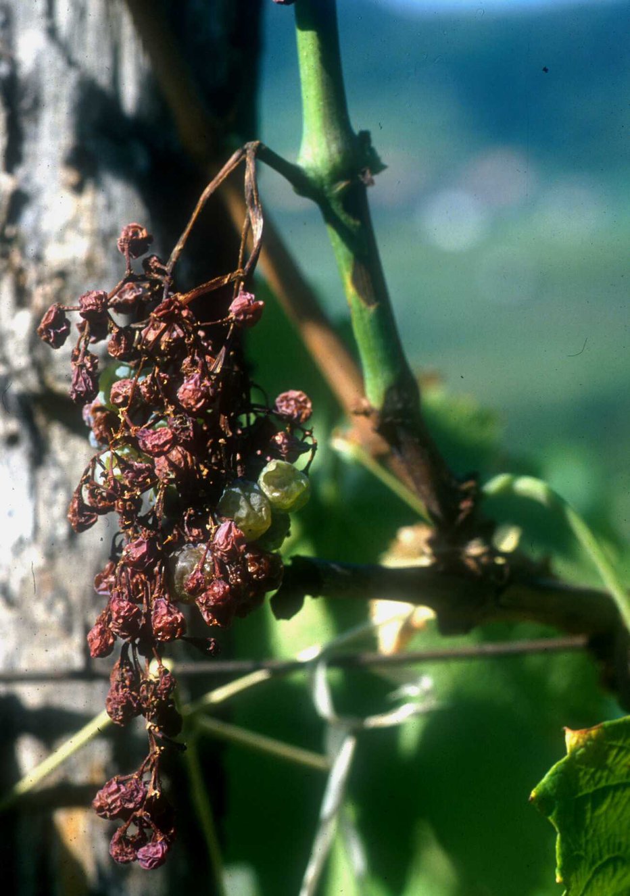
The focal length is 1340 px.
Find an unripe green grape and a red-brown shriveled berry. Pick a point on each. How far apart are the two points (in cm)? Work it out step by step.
Unripe green grape: pixel (187, 567), depth ≈ 27.6 cm
Red-brown shriveled berry: pixel (120, 797), depth ≈ 28.5 cm
Difference in the image plane ≈ 5.2 cm
Depth difference = 28.5 - 27.6 = 0.9 cm
Distance = sqrt(difference in the image plane^2 + depth difference^2) = sqrt(5.2^2 + 0.9^2) = 5.3 cm
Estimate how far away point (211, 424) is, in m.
0.278
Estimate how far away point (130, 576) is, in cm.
28.1
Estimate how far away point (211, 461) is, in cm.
28.3
